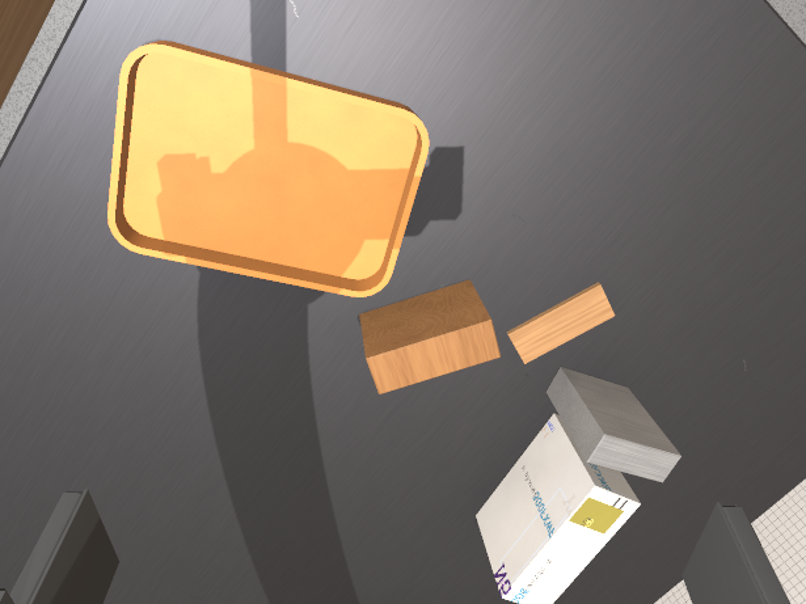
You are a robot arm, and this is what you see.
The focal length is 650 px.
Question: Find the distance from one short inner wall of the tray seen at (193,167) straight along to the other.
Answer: Approximately 5.6 inches

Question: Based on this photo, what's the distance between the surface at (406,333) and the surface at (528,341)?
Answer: Approximately 3.7 inches

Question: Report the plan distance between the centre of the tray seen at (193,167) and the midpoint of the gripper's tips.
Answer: Approximately 1.5 inches

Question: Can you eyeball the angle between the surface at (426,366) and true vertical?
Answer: Approximately 90°

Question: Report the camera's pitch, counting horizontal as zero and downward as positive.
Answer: Approximately 63°

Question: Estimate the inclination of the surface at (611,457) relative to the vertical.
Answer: Approximately 90°

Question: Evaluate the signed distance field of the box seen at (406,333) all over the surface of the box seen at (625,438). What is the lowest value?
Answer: Approximately 2.8 inches

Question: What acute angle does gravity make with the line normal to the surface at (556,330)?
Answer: Approximately 0°

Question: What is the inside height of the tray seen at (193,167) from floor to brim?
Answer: Approximately 0.6 inches

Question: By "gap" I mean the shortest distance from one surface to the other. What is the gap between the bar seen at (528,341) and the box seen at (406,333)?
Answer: Approximately 0.9 inches

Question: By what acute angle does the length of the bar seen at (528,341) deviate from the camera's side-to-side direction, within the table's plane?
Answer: Approximately 30°

